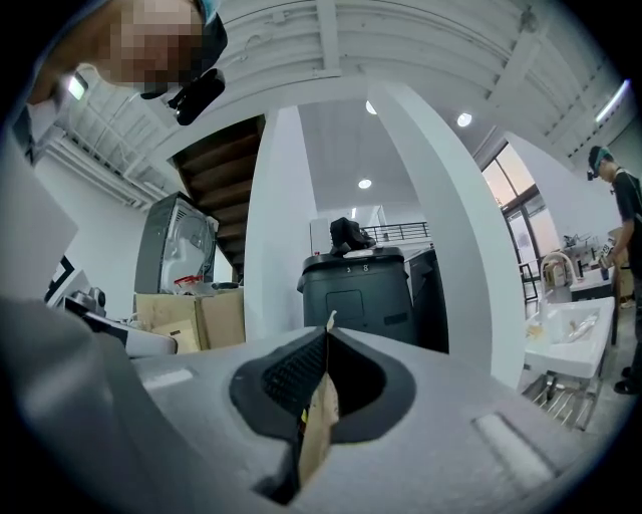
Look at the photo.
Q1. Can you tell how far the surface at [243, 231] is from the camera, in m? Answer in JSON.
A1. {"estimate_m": 1.990}

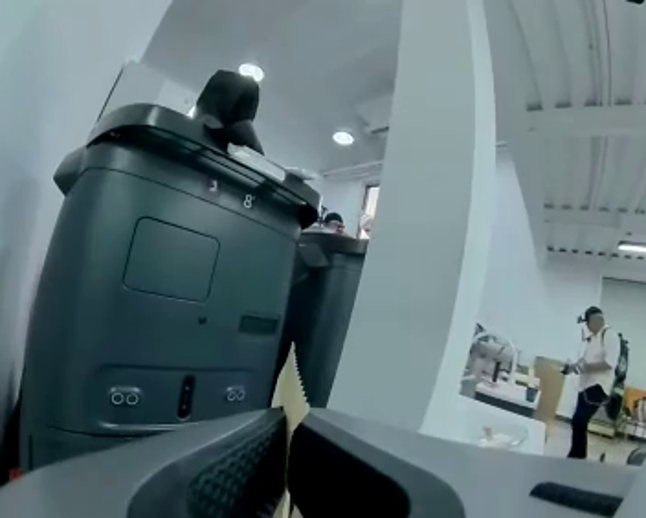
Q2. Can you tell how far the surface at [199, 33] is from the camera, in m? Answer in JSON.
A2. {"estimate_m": 4.163}

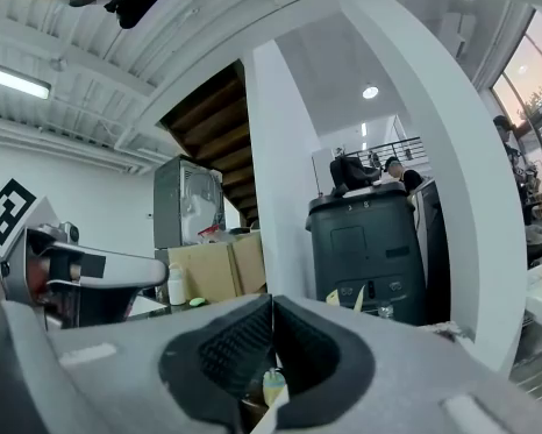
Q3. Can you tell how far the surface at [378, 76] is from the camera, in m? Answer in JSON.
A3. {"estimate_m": 3.964}

